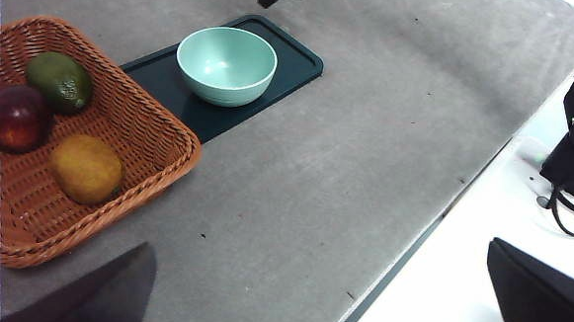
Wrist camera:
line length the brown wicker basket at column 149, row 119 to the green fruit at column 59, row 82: 0.103 m
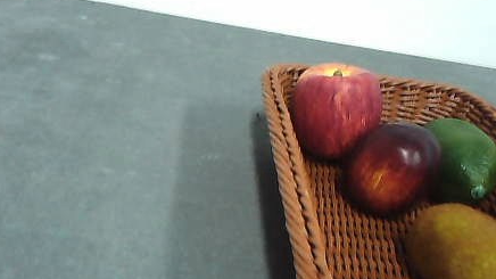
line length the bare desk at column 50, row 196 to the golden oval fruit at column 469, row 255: 0.249 m
